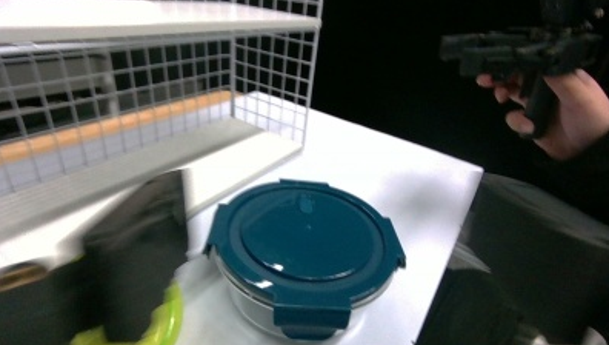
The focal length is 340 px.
| the dark blue clip lid @ 303,242 distance from lens (mm) | 256 |
| farther from viewpoint the surface at 256,251 vs the surface at 562,150 | surface at 562,150 |
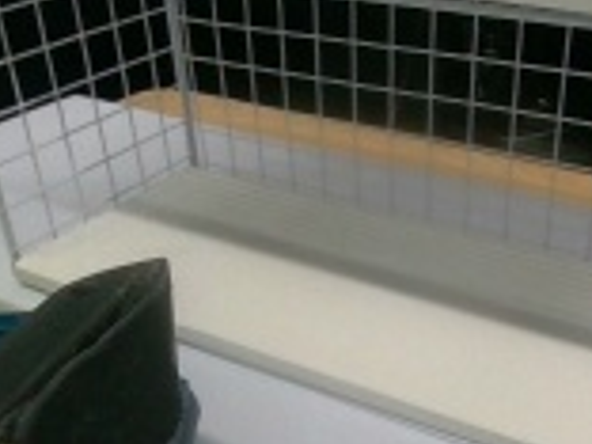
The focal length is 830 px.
| the surface at 290,259 distance from lens (mm) | 471 |
| farther from viewpoint the surface at 559,438 vs the surface at 552,301 | surface at 552,301 |
